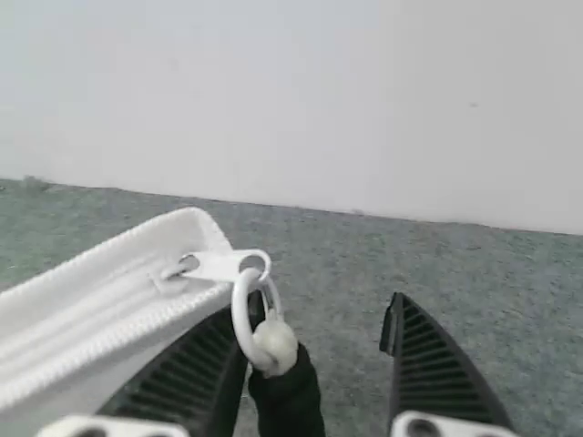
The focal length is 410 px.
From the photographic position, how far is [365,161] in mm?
406

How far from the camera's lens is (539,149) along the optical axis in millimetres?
371

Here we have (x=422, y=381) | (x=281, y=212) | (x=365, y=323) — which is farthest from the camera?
(x=281, y=212)

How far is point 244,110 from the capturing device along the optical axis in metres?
0.386

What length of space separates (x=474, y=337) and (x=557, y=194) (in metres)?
0.186

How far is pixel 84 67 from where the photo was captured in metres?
0.384

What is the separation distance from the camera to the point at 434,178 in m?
0.408

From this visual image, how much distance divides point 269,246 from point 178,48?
191 mm

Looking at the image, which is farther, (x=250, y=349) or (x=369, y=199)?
(x=369, y=199)

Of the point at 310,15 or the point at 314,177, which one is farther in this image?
the point at 314,177

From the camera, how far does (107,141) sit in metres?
0.432

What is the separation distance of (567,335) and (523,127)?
0.578ft

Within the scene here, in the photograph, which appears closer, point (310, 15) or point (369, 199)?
point (310, 15)

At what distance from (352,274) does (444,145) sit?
15.1cm

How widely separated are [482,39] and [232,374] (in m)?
0.327

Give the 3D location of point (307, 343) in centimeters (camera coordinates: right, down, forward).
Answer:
(0.6, 9.1, 29.9)

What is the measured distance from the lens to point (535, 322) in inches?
12.06

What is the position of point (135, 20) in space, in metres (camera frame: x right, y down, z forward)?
(-0.139, -0.168, 0.349)

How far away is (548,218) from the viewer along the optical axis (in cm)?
40.5

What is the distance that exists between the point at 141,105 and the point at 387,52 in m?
0.234

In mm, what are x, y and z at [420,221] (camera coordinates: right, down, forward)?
(117, 3, 399)

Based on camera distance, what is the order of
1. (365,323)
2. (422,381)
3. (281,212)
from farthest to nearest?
(281,212) → (365,323) → (422,381)

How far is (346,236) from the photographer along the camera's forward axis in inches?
15.19
